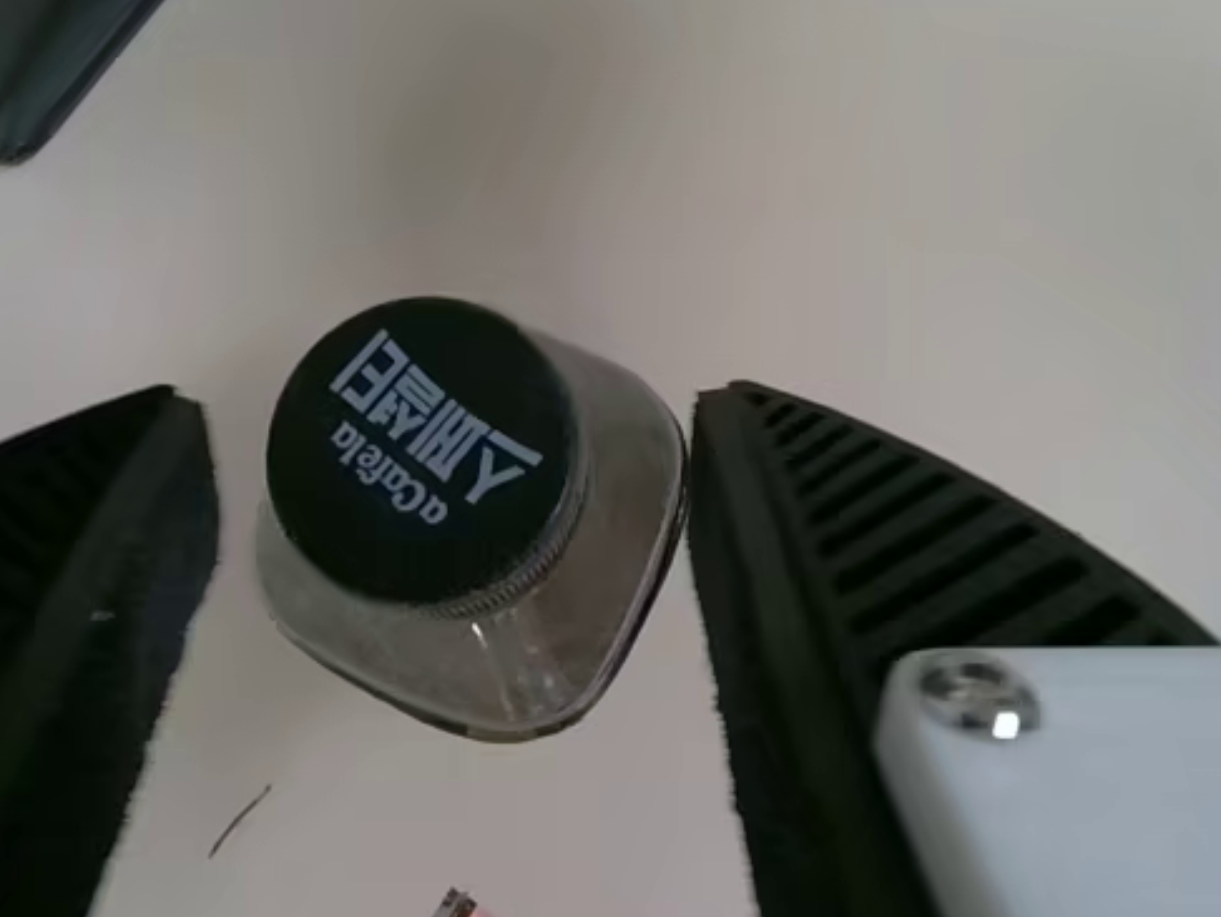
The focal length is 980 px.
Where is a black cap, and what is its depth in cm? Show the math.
Pixel: (425, 433)
Endpoints: (391, 598), (451, 300)
Size in pixels = sqrt((451 - 391)**2 + (598 - 300)**2) = 304 px
Physical size ~ 3.7 cm
Depth = focal length * physical size / size in pixels = 980 * 3.7 / 304 = 11.9 cm
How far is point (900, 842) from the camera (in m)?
0.064
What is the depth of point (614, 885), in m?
0.245
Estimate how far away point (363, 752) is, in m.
0.258
